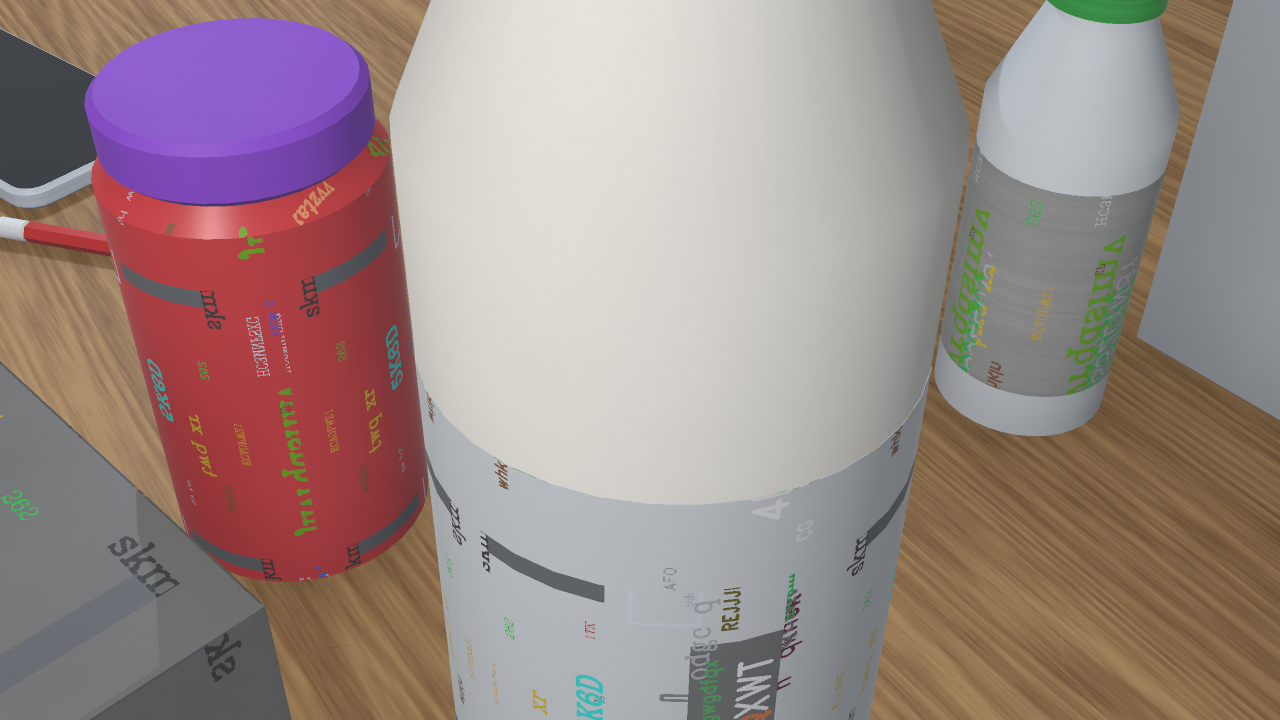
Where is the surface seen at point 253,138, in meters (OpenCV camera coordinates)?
(-0.078, -0.045, 0.292)

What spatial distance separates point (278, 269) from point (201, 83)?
0.043m

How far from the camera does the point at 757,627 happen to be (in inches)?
7.98

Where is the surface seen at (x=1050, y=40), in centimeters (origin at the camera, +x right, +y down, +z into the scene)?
(10.2, -7.9, 35.9)

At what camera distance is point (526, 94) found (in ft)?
0.530

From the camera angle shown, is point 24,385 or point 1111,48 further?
point 1111,48

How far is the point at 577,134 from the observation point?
0.525 ft

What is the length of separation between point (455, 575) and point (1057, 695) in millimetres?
187

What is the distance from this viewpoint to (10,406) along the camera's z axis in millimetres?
318

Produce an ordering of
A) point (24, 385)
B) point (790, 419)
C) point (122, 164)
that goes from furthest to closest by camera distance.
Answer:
point (24, 385) > point (122, 164) > point (790, 419)

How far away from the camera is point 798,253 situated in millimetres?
163

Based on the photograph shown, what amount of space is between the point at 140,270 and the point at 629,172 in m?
0.185

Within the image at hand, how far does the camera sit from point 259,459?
33.9 cm

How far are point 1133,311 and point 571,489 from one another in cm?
32.8

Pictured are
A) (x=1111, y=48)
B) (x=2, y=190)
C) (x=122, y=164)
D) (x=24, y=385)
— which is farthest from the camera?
(x=2, y=190)

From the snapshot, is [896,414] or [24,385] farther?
[24,385]

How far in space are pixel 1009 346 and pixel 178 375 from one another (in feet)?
0.722

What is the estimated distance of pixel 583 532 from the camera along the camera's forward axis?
0.626 feet

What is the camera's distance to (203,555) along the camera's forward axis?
0.285 metres

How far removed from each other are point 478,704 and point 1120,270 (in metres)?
0.231

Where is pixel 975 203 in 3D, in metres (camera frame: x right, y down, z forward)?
(0.091, -0.042, 0.391)

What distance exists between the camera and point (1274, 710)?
0.345m

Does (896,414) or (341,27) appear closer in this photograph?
(896,414)
